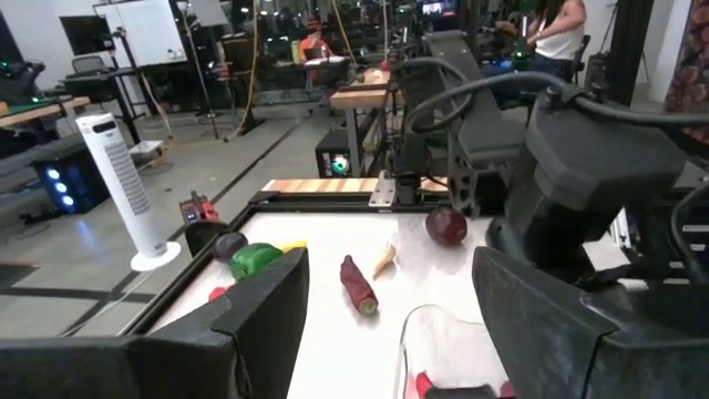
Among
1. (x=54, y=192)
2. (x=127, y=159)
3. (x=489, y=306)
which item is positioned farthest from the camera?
(x=54, y=192)

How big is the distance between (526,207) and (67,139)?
13.781 feet

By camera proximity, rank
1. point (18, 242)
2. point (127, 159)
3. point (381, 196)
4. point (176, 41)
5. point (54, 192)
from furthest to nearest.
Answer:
point (176, 41) → point (54, 192) → point (18, 242) → point (127, 159) → point (381, 196)

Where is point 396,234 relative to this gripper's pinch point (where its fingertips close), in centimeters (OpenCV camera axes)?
(6.4, 4.3, 59.8)

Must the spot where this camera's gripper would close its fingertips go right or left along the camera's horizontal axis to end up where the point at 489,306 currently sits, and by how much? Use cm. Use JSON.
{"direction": "right", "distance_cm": 2.5}

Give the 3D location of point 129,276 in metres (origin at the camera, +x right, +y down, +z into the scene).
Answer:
(-1.397, 0.447, 2.169)

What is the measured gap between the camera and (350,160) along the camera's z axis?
234.2 centimetres

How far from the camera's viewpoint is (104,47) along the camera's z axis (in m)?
3.568

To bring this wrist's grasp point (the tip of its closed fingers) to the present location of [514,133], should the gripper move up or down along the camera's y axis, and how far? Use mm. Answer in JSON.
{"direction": "up", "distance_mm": 77}

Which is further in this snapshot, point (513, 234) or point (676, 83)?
point (676, 83)

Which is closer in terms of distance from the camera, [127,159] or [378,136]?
[127,159]

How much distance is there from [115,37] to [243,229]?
395.5 centimetres

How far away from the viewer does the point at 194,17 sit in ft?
14.266

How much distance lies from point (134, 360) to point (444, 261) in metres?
0.615

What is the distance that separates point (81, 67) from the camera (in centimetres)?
351.5

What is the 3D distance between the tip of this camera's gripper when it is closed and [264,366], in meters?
0.051

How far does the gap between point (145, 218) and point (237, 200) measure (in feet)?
2.781

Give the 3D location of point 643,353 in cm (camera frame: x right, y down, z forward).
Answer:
(4.0, 2.1, 5.0)

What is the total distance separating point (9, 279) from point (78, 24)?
247.2cm

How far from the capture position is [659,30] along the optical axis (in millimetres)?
3134

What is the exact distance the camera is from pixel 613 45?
0.569 metres

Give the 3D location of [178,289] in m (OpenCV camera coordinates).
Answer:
(-0.308, 0.149, 0.612)

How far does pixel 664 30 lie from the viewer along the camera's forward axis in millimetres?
3118

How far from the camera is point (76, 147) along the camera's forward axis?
10.023ft

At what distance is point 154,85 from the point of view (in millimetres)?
4922

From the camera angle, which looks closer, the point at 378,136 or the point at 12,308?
the point at 12,308

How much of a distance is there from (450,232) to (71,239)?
311.5 cm
